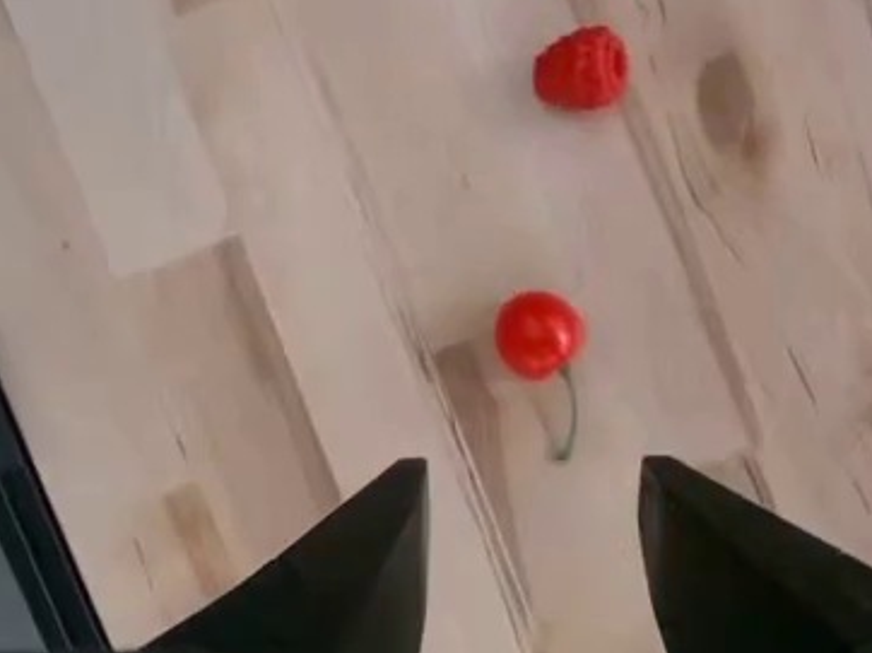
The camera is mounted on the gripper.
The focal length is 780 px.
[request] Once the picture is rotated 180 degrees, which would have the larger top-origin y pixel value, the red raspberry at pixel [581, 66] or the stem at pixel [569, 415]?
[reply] The red raspberry.
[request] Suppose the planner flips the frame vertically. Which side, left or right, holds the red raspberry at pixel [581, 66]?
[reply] Right.
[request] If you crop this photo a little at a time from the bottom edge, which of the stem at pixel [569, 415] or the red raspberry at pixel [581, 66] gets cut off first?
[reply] The stem.
